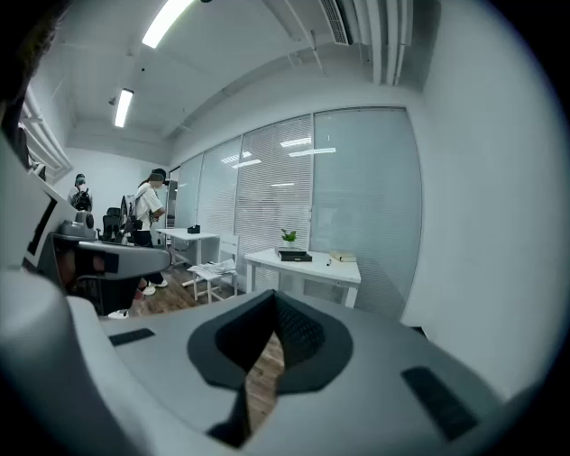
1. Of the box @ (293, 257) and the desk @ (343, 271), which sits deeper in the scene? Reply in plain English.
Given the box @ (293, 257) and the desk @ (343, 271), the farther one from the lens is the box.
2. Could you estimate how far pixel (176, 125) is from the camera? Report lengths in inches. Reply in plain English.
Along the camera's viewing axis, pixel (176, 125) is 87.3 in out.
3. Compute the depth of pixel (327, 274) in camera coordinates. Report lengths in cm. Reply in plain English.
The camera sees pixel (327, 274) at a depth of 77.1 cm.
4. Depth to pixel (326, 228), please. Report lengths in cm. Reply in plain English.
Pixel (326, 228) sits 134.9 cm from the camera.
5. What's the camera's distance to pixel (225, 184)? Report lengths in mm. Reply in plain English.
Pixel (225, 184) is at a depth of 1935 mm.
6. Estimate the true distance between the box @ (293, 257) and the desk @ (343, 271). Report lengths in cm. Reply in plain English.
From the box @ (293, 257) to the desk @ (343, 271) it is 35.1 cm.
